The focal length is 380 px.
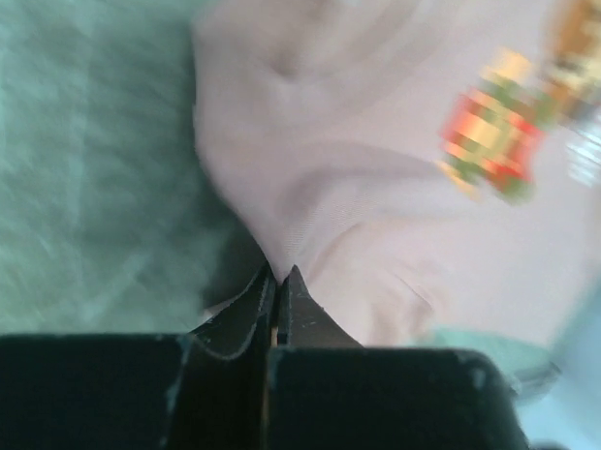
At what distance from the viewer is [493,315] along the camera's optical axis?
41.7 centimetres

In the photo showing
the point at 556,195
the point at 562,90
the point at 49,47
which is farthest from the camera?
the point at 556,195

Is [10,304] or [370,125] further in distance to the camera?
[370,125]

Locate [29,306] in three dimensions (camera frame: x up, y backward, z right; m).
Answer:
(-0.034, -0.157, -0.114)

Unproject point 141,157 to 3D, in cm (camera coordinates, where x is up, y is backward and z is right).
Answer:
(2.7, -15.0, -6.3)

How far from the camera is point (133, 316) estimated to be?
0.604ft

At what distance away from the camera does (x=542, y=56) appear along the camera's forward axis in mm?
239

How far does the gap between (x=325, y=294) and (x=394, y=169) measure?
0.298 feet

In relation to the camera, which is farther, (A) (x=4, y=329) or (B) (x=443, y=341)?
(B) (x=443, y=341)

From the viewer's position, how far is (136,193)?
0.16 meters

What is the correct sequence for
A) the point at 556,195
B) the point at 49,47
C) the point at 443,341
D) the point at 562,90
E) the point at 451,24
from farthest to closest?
the point at 443,341
the point at 556,195
the point at 562,90
the point at 451,24
the point at 49,47

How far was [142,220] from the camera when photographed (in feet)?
0.53

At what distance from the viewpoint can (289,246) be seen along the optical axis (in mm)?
200

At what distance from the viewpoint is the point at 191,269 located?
0.19 m

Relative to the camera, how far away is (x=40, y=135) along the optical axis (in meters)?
0.13

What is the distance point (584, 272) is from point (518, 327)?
0.414 feet

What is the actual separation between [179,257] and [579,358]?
81.3 centimetres

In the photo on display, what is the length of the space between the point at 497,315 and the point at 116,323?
0.39 m

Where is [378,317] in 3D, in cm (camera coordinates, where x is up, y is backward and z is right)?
(-7.1, -28.8, 5.9)

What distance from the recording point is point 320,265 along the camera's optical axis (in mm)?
231

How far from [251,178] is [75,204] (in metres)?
0.07

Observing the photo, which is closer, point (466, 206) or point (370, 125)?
point (370, 125)

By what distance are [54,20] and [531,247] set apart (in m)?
0.41
